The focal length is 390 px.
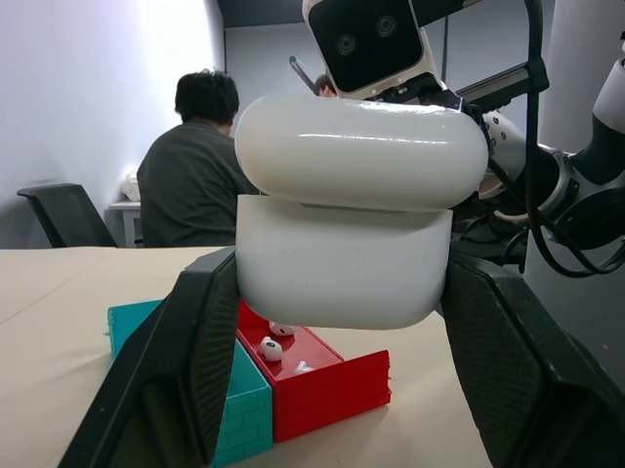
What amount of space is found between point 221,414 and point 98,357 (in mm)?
274

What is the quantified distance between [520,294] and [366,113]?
0.045m

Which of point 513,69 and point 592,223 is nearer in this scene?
point 513,69

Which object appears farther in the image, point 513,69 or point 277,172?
point 513,69

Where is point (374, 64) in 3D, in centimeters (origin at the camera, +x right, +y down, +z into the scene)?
(2.8, -7.3, 16.1)

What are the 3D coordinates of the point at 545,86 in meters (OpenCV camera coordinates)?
(0.102, -0.064, 0.160)

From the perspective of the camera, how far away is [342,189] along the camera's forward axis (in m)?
0.078

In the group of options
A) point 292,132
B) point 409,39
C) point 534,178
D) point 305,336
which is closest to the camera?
point 292,132

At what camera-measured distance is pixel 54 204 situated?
3.076 feet

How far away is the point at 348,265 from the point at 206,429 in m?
0.043

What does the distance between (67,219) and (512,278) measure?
1.112 m

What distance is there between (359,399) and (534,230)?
0.513 ft

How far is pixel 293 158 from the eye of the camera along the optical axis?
0.249ft

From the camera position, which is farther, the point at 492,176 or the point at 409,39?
the point at 492,176

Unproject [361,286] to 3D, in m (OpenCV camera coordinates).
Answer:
(0.012, 0.011, 0.086)

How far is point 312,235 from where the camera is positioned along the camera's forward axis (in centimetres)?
8.7

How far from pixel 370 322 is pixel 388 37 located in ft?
0.400

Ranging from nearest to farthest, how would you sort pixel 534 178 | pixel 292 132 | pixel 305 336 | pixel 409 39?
pixel 292 132, pixel 409 39, pixel 534 178, pixel 305 336

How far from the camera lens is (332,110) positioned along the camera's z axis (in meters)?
0.077

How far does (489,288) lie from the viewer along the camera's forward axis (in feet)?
0.238

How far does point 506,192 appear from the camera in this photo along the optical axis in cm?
26.0

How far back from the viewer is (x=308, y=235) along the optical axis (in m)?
0.087

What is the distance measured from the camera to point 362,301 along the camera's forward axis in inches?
3.42
